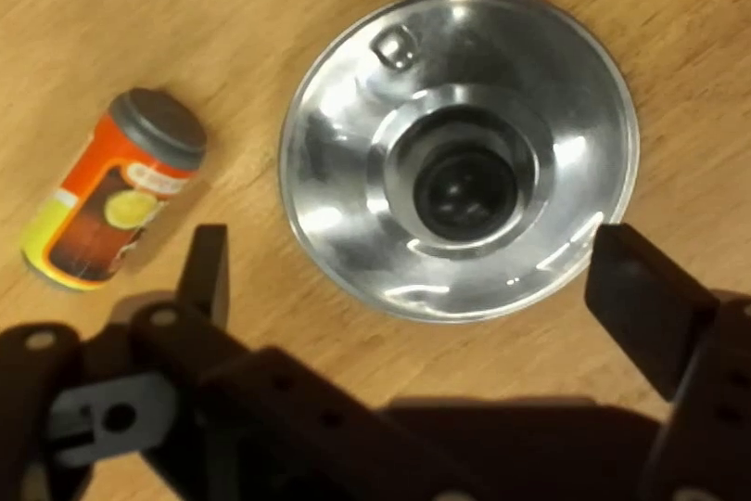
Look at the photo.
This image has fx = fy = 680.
Query: Could you estimate how far the lid near (x=156, y=121) is from the camera, in inches?
Result: Approximately 6.7 inches.
Query: What's the distance between the lid near (x=156, y=121) and the small orange can near (x=139, y=160), in inches?
Result: 0.4 inches
Query: In the real world, how wide is the small orange can, in inches?
Result: Best guess: 1.0 inches.
Query: Depth to the small orange can, please. Answer in inches.
Result: The depth is 6.6 inches.
Query: Tell me the actual length of the small orange can. Answer in inches.
Result: It's 2.3 inches long.
